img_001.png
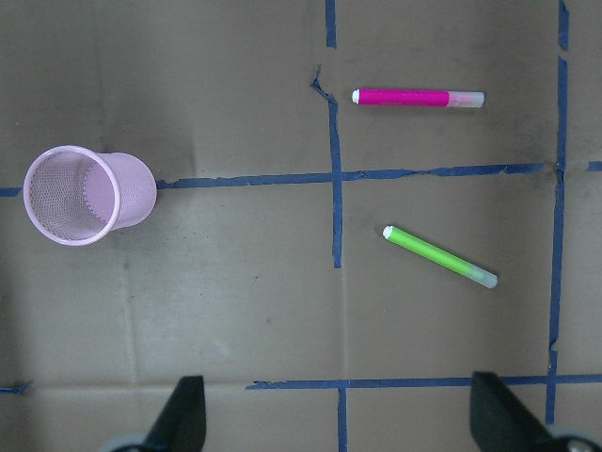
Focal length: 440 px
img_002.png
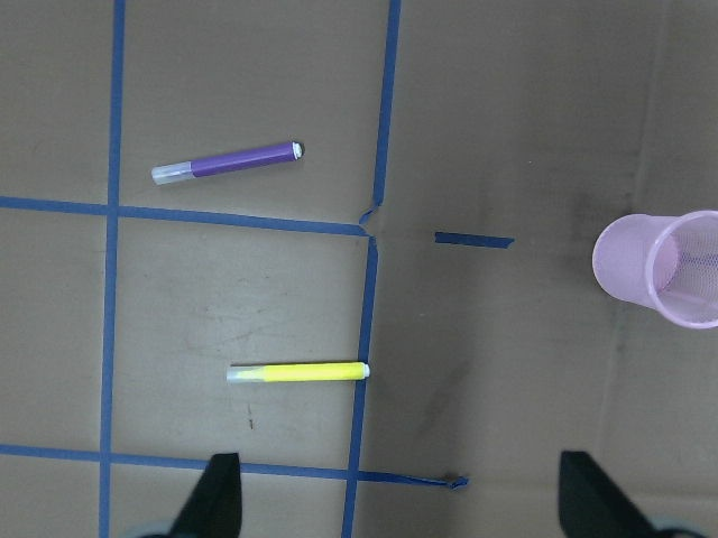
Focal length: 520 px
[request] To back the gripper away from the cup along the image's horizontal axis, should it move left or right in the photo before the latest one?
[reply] right
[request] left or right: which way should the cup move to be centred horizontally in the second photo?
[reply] left
